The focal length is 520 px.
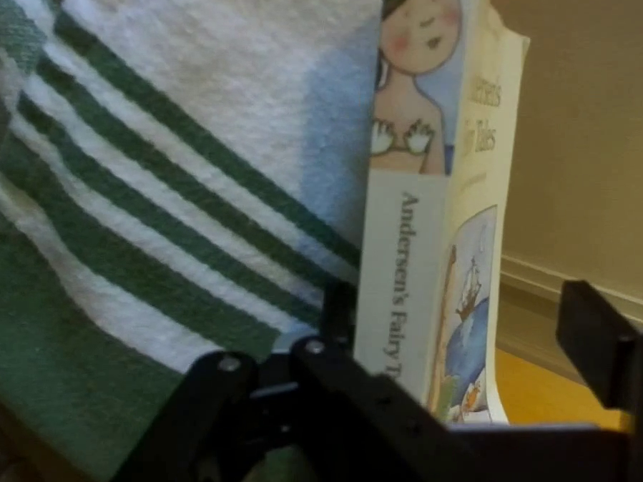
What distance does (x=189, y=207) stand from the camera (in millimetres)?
145

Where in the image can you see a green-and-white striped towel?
[153,196]

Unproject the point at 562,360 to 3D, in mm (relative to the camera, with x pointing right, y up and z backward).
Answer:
(654, -324, -1379)

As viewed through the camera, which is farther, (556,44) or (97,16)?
(556,44)

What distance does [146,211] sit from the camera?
0.476 ft

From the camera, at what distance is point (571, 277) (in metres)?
1.270

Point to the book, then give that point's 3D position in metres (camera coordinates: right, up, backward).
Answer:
(414, 267), at (0.021, -0.006, -0.118)

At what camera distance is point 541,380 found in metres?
1.384

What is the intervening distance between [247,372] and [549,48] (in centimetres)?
121.2

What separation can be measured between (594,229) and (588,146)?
0.198m

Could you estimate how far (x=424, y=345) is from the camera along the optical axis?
0.400ft

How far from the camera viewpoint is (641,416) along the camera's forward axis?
0.279ft

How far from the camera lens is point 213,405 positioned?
0.330 feet

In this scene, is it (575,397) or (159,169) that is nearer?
(159,169)

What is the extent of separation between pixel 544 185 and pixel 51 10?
1244 millimetres

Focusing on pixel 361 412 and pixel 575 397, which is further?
pixel 575 397

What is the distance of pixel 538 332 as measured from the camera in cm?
139.0

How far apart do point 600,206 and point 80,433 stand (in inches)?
48.50

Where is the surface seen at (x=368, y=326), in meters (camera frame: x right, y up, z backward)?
(0.011, -0.020, -0.122)
